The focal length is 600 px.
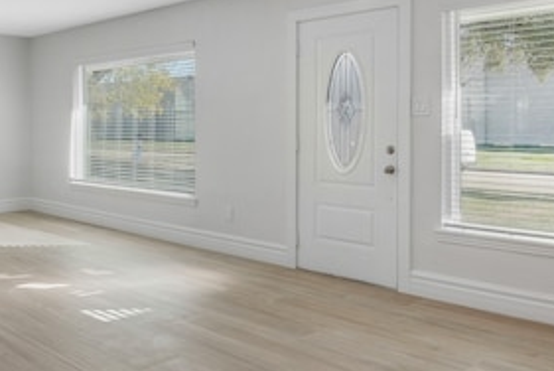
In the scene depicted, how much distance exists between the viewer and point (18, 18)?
675 cm

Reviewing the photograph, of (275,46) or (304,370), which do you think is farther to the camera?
(275,46)

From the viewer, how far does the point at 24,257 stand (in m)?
5.53

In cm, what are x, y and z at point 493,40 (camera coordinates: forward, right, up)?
(416, 144, 99)

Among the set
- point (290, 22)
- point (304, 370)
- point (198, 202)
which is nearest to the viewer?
point (304, 370)

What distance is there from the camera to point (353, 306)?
429 centimetres

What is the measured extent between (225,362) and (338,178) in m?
2.16

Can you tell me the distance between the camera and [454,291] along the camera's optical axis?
4392mm

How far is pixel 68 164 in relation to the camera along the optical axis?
777 cm

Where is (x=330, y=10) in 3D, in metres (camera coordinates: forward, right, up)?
(4.89, 0.42, 1.43)

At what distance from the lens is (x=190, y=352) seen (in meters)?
3.36

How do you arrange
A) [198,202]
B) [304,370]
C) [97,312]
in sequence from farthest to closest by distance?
[198,202] > [97,312] > [304,370]

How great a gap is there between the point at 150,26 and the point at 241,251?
2685 millimetres

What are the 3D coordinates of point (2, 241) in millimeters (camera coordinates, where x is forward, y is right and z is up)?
(6210, -2907, -591)

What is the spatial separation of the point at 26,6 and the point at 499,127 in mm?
4788

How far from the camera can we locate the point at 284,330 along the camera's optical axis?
12.4 feet

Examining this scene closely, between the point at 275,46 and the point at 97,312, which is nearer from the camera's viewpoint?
the point at 97,312

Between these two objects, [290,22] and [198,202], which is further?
[198,202]

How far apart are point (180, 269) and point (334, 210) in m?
1.40

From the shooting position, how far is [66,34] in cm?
761

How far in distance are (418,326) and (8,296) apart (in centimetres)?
281

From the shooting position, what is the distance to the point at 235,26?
5624mm

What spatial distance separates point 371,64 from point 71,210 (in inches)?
185
